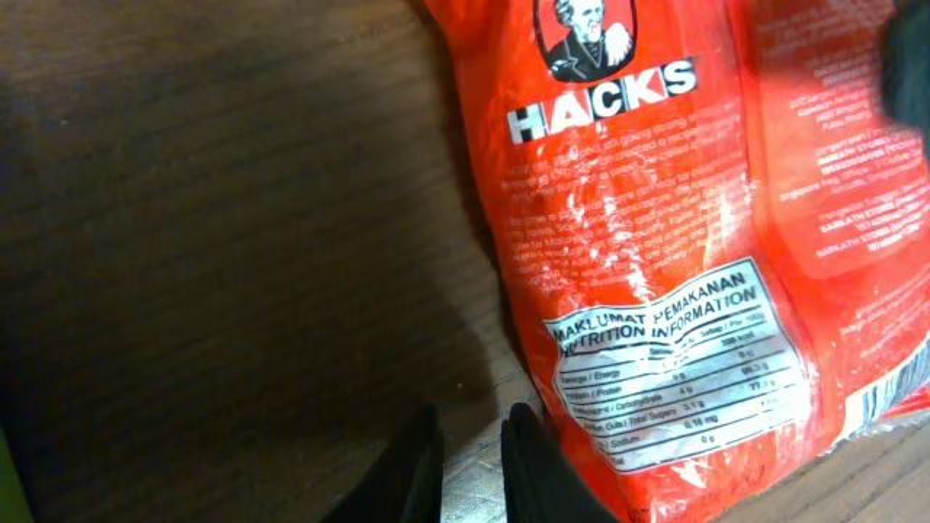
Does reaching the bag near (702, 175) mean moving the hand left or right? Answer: I'd say right.
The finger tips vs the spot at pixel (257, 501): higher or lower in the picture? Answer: The finger tips are higher in the picture.
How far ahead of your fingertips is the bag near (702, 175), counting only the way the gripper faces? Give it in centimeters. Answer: Roughly 1.2cm.
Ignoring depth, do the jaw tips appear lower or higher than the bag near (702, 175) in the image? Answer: The jaw tips are lower in the image.
